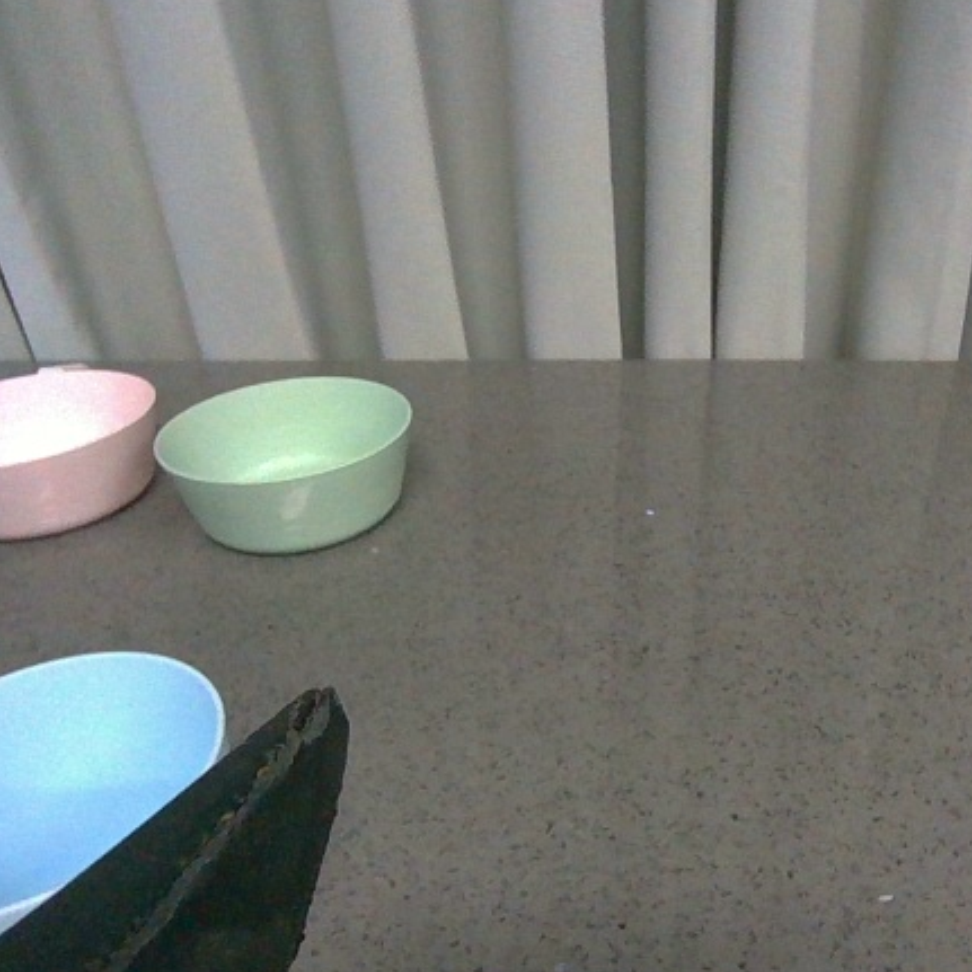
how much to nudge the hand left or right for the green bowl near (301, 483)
left by 142 millimeters
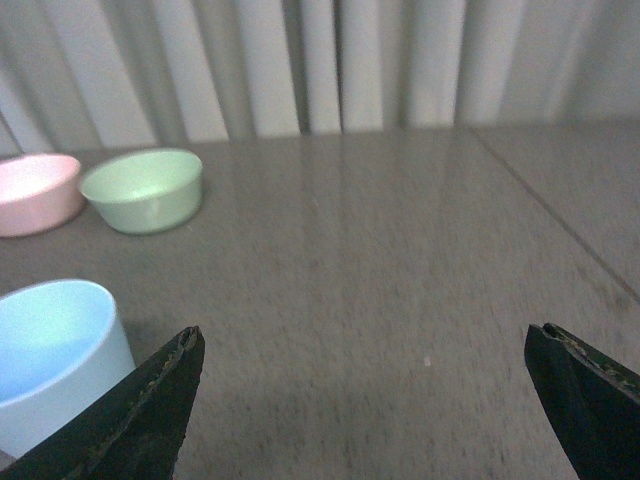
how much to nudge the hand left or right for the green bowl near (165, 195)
left by 154 millimeters
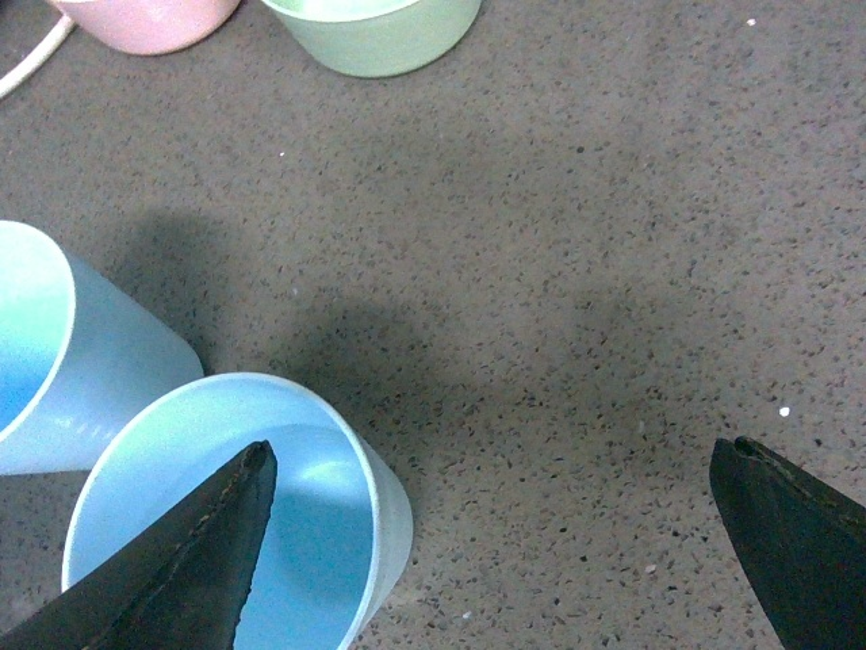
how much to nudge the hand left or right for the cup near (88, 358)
left by 106 millimeters
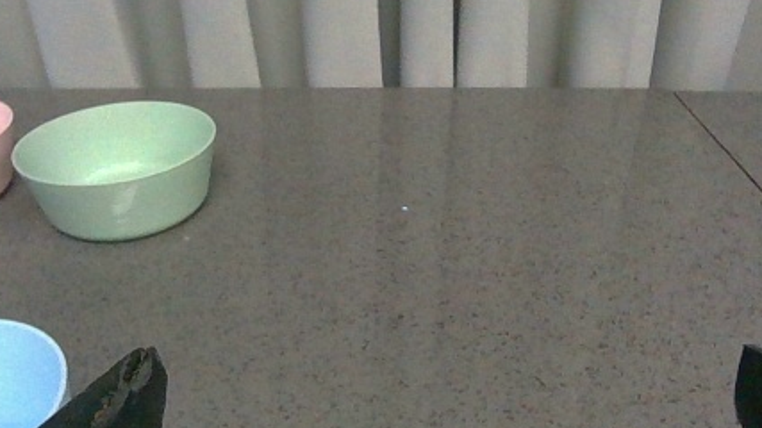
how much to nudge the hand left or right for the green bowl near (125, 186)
left by 144 millimeters
